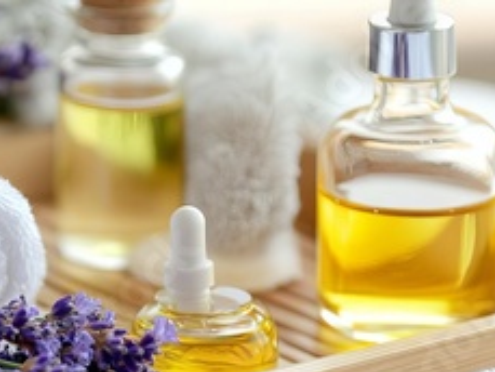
Question: How far apart, point to point, are the white dropper cap at (189, 262) and the clear glass bottle at (206, 316)?
Answer: 0.8 inches

Question: Range to the spot at (256, 154)?
Answer: Estimated at 42.8 inches.

Question: How far away from the viewer does the white dropper cap at (189, 262) sit?
Answer: 37.9 inches or so.

